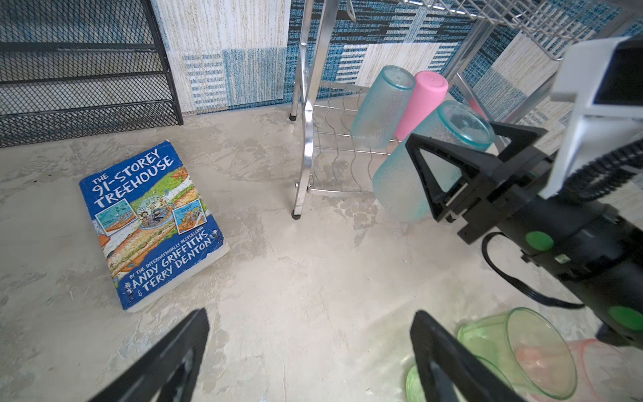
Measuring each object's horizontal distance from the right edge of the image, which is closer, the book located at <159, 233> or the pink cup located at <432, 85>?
the pink cup
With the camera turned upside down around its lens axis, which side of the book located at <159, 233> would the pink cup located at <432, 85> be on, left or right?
left
